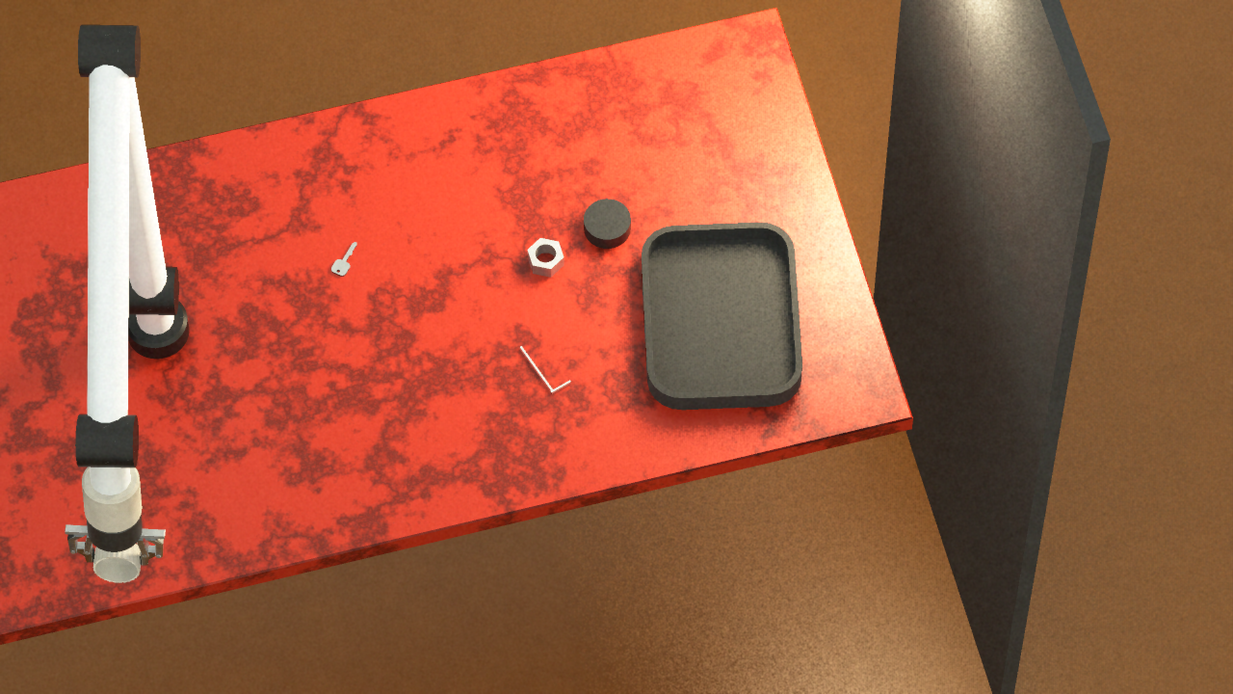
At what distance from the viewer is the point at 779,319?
546.6 centimetres

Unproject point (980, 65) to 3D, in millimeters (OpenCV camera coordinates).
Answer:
(423, -327, 5390)

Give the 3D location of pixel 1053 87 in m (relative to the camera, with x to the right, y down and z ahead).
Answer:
(0.475, -0.282, 5.045)

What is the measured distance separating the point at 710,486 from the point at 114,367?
5.328 ft

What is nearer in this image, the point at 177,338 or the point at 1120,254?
the point at 177,338

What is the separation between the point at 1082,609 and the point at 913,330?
45.6 cm

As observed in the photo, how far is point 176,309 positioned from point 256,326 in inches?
4.91

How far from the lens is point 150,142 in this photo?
6644mm

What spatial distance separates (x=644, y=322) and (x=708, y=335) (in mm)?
79

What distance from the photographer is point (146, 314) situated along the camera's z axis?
211.50 inches

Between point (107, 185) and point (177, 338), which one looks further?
point (177, 338)

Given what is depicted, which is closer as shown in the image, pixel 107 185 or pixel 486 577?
pixel 107 185

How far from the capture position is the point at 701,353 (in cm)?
544.5

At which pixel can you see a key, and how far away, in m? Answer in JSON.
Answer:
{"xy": [343, 263], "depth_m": 5.505}

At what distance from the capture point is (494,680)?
20.472 feet

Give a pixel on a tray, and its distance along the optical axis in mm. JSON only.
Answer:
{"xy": [721, 316], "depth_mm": 5469}

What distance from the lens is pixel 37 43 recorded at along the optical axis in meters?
6.724

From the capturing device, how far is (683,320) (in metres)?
5.466

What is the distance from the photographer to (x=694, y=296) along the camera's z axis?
5482 mm
